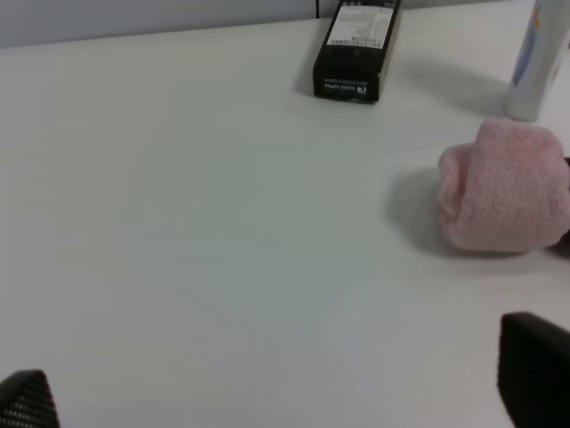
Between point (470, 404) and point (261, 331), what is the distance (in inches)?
5.41

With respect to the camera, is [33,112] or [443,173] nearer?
[443,173]

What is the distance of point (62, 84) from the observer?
560 mm

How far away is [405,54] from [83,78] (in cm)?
33.3

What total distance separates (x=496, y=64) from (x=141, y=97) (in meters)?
0.35

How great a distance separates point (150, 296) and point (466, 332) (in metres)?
0.22

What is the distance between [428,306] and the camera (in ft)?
1.22

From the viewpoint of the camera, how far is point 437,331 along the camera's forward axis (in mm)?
360

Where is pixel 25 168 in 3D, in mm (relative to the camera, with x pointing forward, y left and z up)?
(483, 228, 37)

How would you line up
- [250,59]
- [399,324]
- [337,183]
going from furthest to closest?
1. [250,59]
2. [337,183]
3. [399,324]

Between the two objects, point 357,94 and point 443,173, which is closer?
point 443,173

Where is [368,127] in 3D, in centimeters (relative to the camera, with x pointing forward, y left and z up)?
(49.2, -7.7, 7.5)

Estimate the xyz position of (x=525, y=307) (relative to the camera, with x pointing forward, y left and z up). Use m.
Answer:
(0.369, -0.162, -0.065)

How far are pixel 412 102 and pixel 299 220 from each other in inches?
6.88

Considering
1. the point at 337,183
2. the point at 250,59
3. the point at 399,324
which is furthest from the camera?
the point at 250,59

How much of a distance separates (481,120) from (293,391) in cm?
29.9

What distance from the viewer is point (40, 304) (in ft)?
1.28

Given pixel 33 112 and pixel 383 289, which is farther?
pixel 33 112

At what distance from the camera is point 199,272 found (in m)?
0.40

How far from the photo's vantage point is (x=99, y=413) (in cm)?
33.7

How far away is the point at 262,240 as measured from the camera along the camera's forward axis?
1.366 ft

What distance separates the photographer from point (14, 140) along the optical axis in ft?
1.67

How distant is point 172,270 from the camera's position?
40.3 cm
